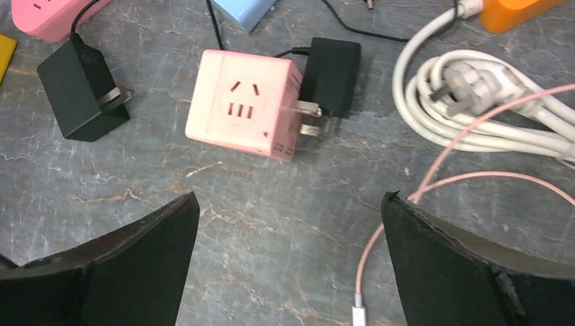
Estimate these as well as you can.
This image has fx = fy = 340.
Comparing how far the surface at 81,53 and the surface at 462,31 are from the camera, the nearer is the surface at 462,31.
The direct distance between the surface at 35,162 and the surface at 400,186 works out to 32.4 centimetres.
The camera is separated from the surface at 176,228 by 12.1 centimetres.
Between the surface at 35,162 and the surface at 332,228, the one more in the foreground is the surface at 332,228.
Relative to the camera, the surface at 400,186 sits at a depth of 23.5 centimetres.
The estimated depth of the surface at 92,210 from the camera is 29.4 centimetres.
